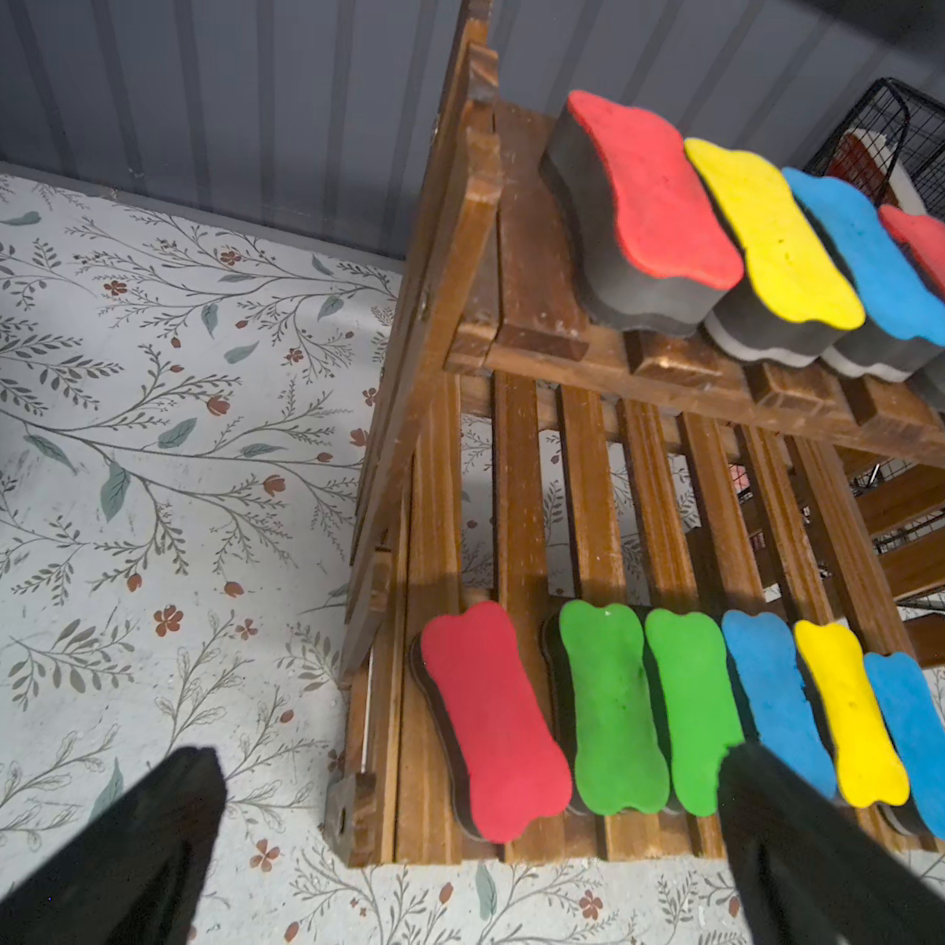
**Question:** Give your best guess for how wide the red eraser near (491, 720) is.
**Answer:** 0.035 m

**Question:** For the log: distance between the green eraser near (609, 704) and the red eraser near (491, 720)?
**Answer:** 0.048 m

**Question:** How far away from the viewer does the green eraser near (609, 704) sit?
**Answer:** 0.197 m

